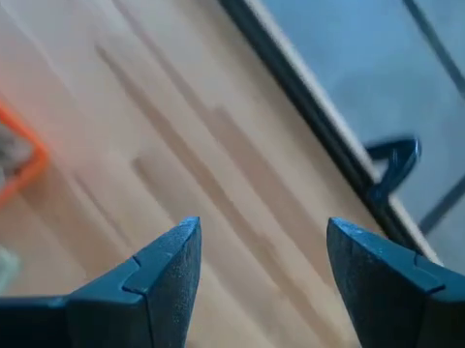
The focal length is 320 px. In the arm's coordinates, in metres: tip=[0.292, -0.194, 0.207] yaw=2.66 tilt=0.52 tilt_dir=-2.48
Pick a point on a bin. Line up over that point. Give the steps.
Bin: pixel (20, 145)
Spot straight below the gripper: (200, 215)
Offset right in the image ≈ -0.159 m
Offset up in the image ≈ 0.060 m
Image right, in the arm's axes = (cos(yaw), sin(yaw)) = (cos(2.66), sin(2.66)) = (-0.886, 0.463)
Image up, in the arm's axes = (-sin(yaw), cos(yaw)) = (-0.463, -0.886)
Move = offset right * image right + offset up * image up = -0.159 * (-0.886, 0.463) + 0.060 * (-0.463, -0.886) = (0.113, -0.127) m
Goal = tip + move = (0.292, -0.194) + (0.113, -0.127) = (0.405, -0.321) m
Length of the move = sqrt(0.113^2 + (-0.127)^2) = 0.170 m
Lined up before the move (within 0.02 m)? 0.170 >= 0.02, so no
